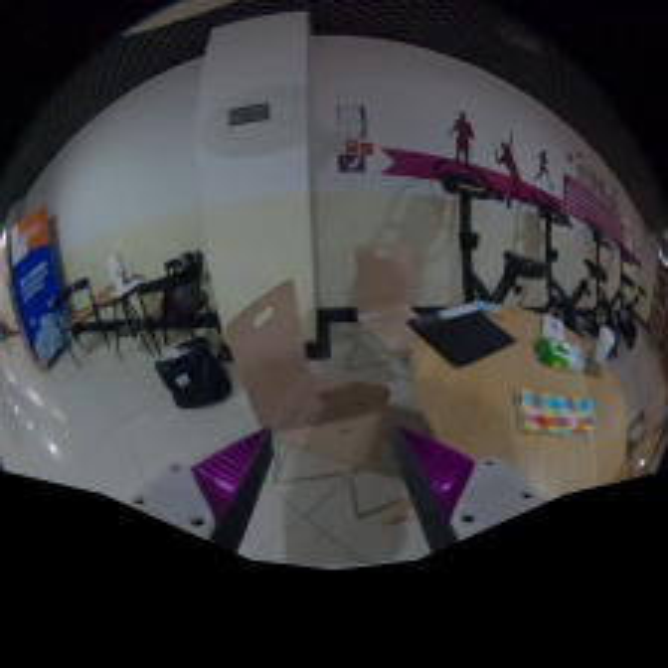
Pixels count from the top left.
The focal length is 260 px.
How far back from the lens is the wooden table at <508, 353> in meters? No need to be exact. Reply in plain English.
Answer:
From where the picture was taken, the wooden table at <508, 353> is about 0.68 m away.
How far back from the lens is the wooden chair at <323, 448> in meters? No need to be exact. Reply in plain English.
Answer:
From where the picture was taken, the wooden chair at <323, 448> is about 0.86 m away.
How far back from the lens is the dark desk at <153, 284> in meters? No need to be exact. Reply in plain English.
Answer:
From where the picture was taken, the dark desk at <153, 284> is about 1.29 m away.
How far back from the lens is the point at <490, 368> in meters? No need to be exact. Reply in plain English.
Answer:
From where the picture was taken, the point at <490, 368> is about 0.63 m away.
